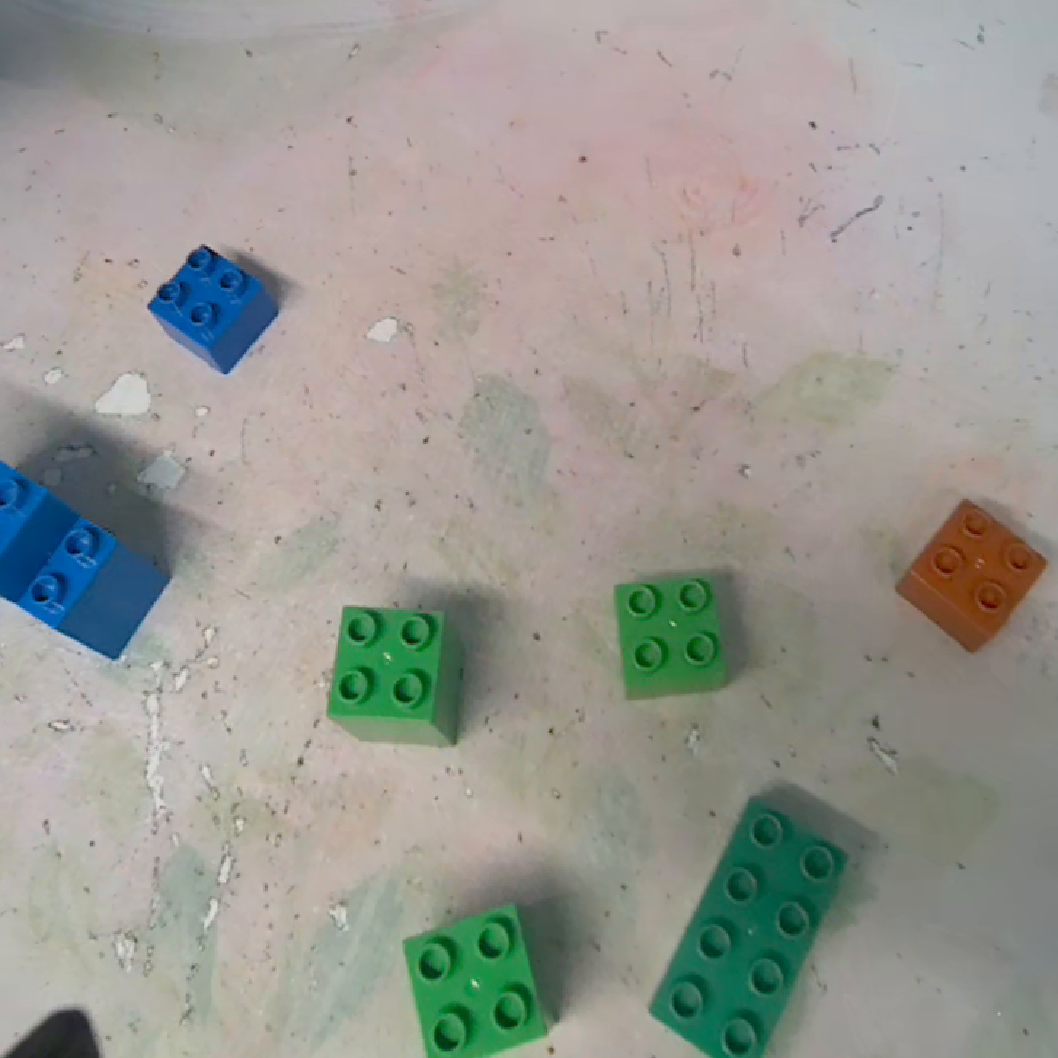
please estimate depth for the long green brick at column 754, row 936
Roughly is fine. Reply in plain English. Along the camera's viewing axis, the long green brick at column 754, row 936 is 274 millimeters out.
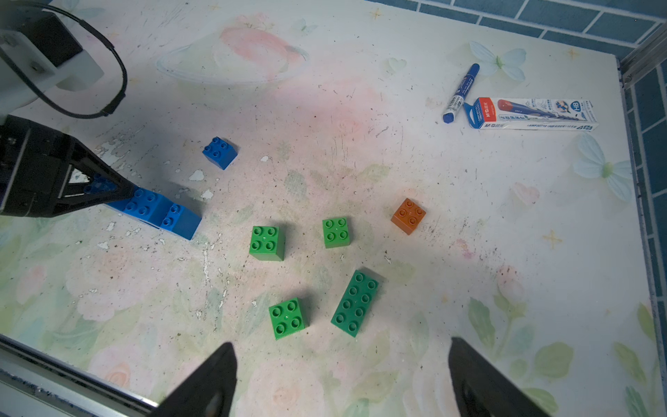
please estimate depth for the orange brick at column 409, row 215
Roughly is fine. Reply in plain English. Along the camera's viewing axis, the orange brick at column 409, row 215 is 303 millimeters out.
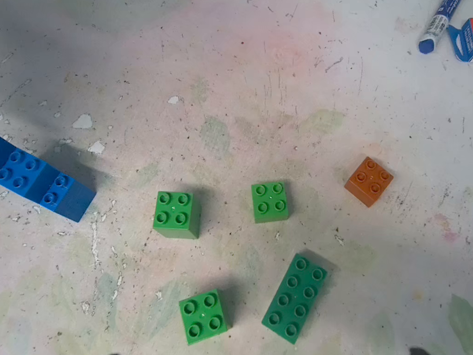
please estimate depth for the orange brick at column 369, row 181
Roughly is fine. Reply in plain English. Along the camera's viewing axis, the orange brick at column 369, row 181 is 293 millimeters out.
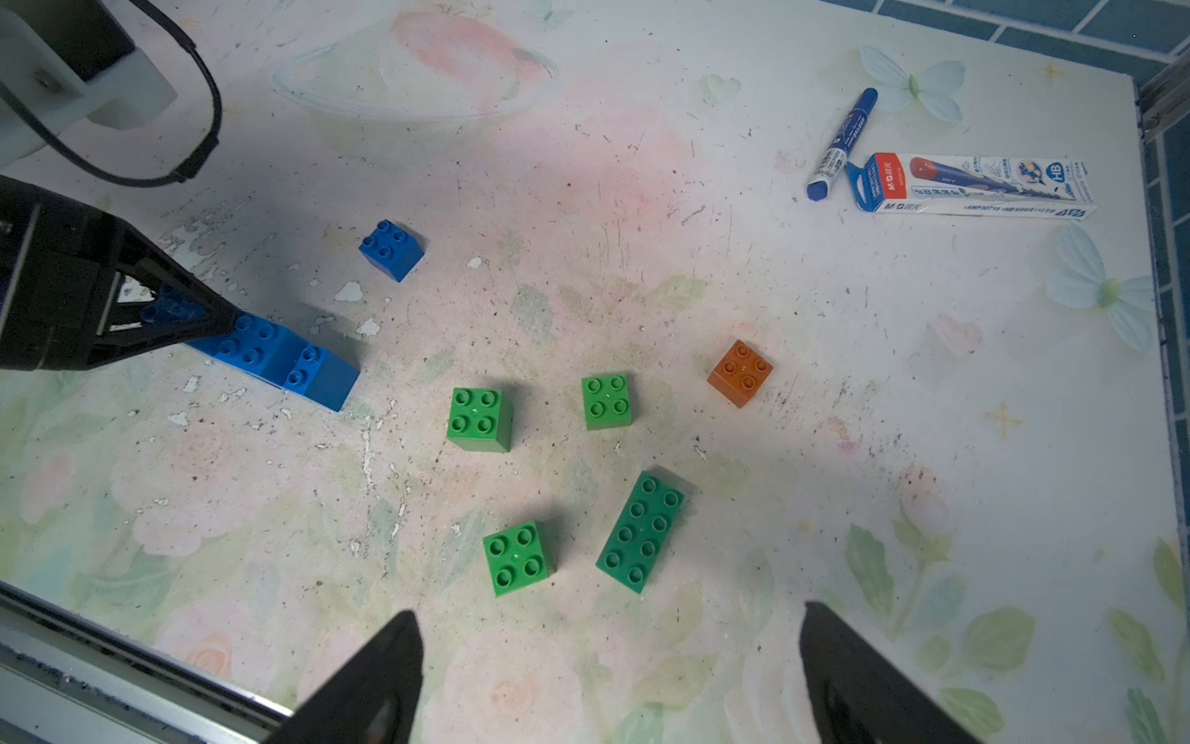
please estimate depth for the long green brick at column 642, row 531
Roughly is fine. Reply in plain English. Along the camera's viewing axis, the long green brick at column 642, row 531 is 262 millimeters out.
